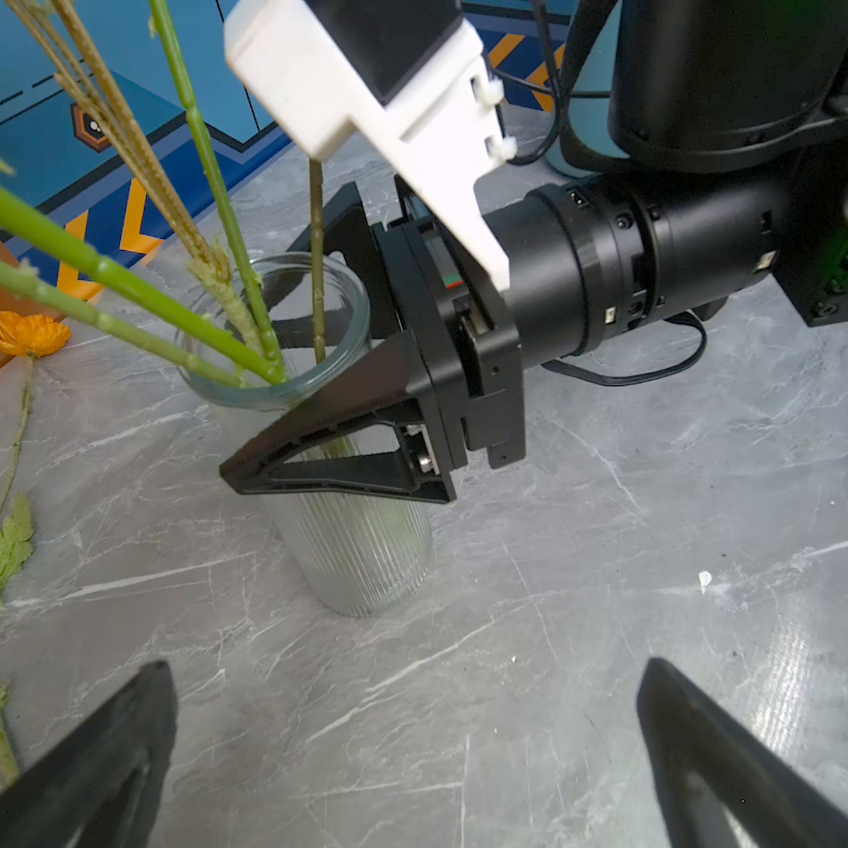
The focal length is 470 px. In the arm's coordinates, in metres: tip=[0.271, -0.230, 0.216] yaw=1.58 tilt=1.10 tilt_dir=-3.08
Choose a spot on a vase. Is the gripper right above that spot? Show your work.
Vase: pixel (357, 559)
Where the gripper would land: (443, 753)
Gap right in the image: about -0.040 m
Gap up in the image: about 0.079 m
Image right, in the arm's axes = (cos(yaw), sin(yaw)) = (cos(1.58), sin(1.58)) = (-0.009, 1.000)
Image up, in the arm's axes = (-sin(yaw), cos(yaw)) = (-1.000, -0.009)
Move = gap right * image right + gap up * image up = -0.040 * (-0.009, 1.000) + 0.079 * (-1.000, -0.009) = (-0.079, -0.041) m
New position = tip + move = (0.271, -0.230) + (-0.079, -0.041) = (0.192, -0.271) m
Length of the move = sqrt((-0.079)^2 + (-0.041)^2) = 0.089 m
Lined up (within 0.02 m)? 0.089 >= 0.02, so no
